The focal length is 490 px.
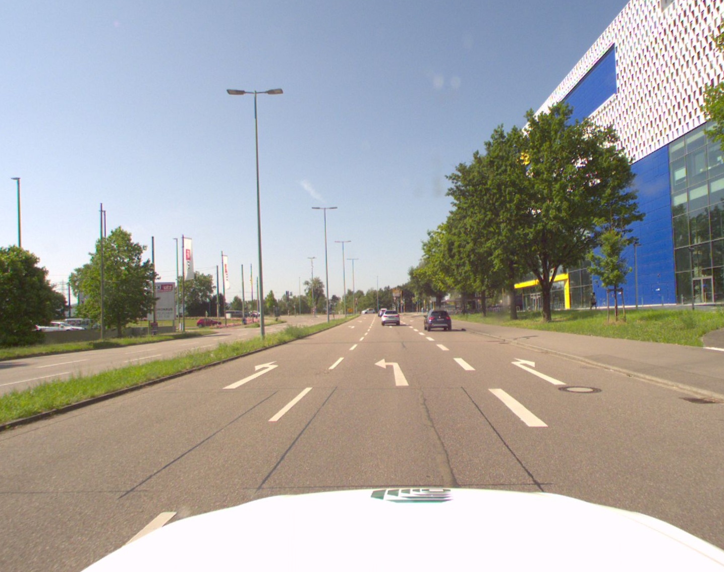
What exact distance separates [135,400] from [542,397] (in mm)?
6967

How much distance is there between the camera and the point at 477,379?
33.1ft

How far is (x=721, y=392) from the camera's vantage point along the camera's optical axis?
24.6 ft

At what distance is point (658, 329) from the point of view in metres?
18.0

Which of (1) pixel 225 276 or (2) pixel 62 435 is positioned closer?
(2) pixel 62 435

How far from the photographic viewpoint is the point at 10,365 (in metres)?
20.7

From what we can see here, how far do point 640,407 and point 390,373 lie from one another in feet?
18.5

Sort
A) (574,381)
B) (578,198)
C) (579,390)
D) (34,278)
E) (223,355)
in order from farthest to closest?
(34,278) > (578,198) > (223,355) > (574,381) > (579,390)

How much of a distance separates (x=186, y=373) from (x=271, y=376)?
7.92 ft

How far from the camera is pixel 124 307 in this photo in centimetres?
4625

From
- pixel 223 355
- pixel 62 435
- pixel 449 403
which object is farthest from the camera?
pixel 223 355

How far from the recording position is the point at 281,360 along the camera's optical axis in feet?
49.3

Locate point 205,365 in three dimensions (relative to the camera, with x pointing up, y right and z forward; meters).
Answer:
(-2.16, -4.21, 13.74)

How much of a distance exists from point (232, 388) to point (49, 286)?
1205 inches

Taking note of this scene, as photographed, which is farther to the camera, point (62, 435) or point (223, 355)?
point (223, 355)

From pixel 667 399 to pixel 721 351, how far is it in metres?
6.31

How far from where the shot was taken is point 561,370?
11.2 meters

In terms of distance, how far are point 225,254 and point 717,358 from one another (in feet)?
236

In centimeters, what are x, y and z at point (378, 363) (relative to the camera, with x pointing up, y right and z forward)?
(-213, 50, 1352)

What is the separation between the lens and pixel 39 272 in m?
34.4

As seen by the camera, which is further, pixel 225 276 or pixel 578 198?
pixel 225 276

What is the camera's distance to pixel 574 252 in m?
37.0

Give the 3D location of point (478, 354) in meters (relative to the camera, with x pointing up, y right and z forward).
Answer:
(-2.22, 3.84, 15.57)
